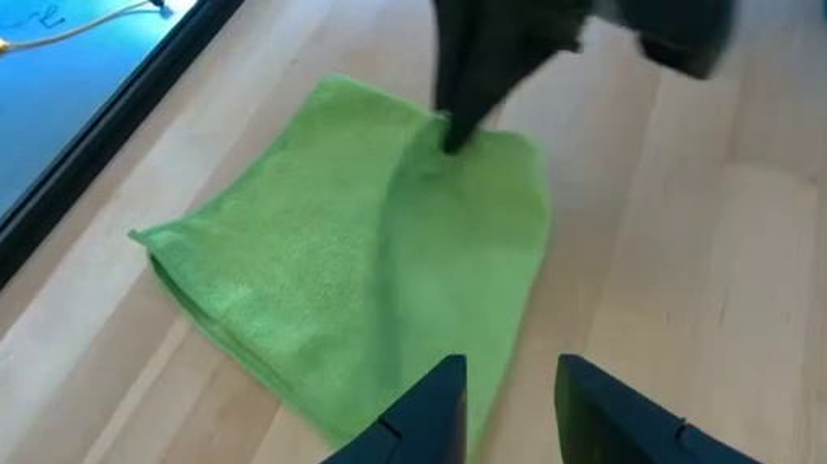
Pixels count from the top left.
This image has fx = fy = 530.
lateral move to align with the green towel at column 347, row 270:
Left: 76 mm
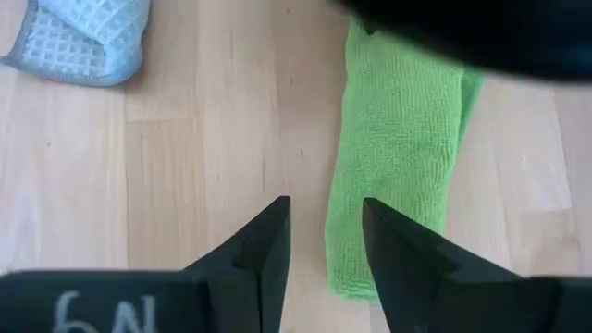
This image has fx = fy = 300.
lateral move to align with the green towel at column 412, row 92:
Right: 57 mm
